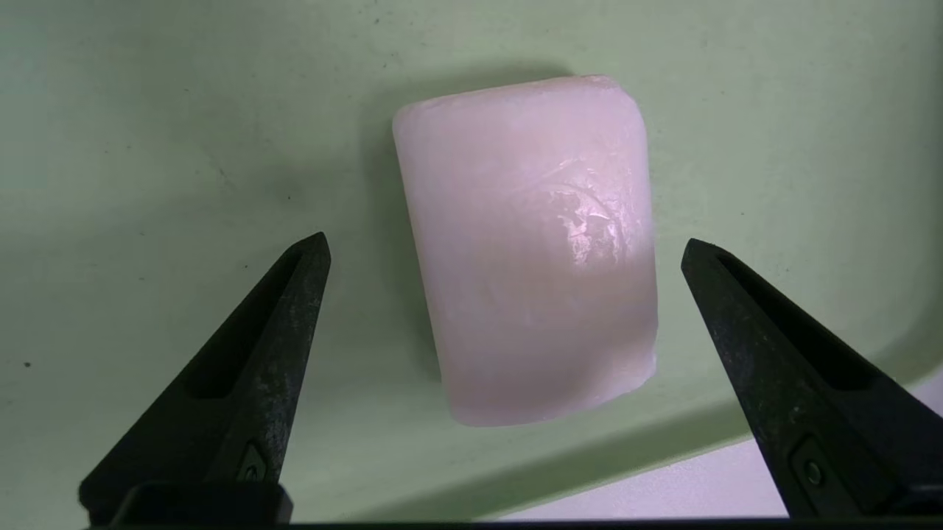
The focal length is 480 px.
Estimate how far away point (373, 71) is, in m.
0.126
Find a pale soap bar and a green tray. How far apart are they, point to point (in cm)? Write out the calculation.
Pale soap bar: pixel (525, 159), depth ≈ 11.1 cm
Green tray: pixel (197, 111), depth ≈ 12.3 cm
Gap across the image ≈ 8.6 cm
Depth gap = 12.3 - 11.1 = 1.2 cm
Distance = sqrt(gap across the image^2 + depth gap^2) = sqrt(8.6^2 + 1.2^2) = 8.7 cm
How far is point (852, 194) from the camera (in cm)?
15.2
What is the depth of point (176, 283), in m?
0.133
